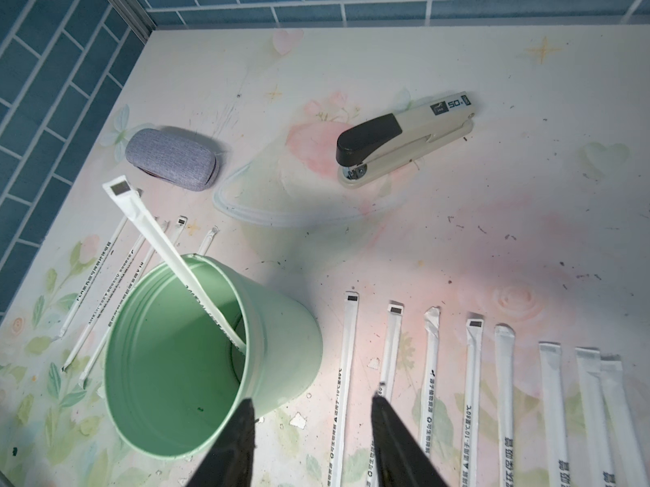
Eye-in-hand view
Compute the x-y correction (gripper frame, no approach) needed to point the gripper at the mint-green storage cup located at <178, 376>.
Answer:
4.1 inches left, then 3.7 inches down
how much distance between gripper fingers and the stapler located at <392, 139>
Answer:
10.3 inches
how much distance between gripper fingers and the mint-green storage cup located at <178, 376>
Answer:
6.6 inches
